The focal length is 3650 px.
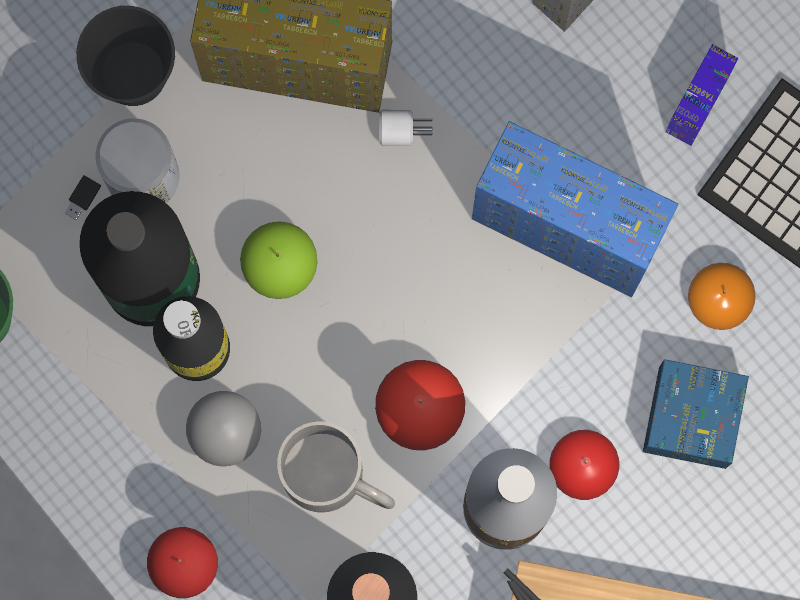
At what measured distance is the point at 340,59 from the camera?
3105 millimetres

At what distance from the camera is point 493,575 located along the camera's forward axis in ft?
10.650

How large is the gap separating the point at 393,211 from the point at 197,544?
351 millimetres

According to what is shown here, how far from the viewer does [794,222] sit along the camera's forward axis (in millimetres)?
3270

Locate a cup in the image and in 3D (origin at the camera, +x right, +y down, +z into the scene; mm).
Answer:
[126, 55], at (-247, -221, 3297)

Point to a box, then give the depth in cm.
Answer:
[297,48], 310.7 cm

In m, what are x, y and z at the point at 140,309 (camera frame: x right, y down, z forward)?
(-0.223, 0.008, 3.140)

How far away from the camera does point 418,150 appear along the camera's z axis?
329.1 cm

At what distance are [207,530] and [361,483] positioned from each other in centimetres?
16.5

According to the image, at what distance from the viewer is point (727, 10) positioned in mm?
3307

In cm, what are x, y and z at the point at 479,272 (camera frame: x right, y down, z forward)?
(7.1, -2.5, 327.8)

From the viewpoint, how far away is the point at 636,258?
121.19 inches

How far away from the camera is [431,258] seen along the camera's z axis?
129.10 inches

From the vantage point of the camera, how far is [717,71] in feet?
10.560

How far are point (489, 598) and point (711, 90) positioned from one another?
19.32 inches

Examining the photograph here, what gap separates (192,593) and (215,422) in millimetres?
152
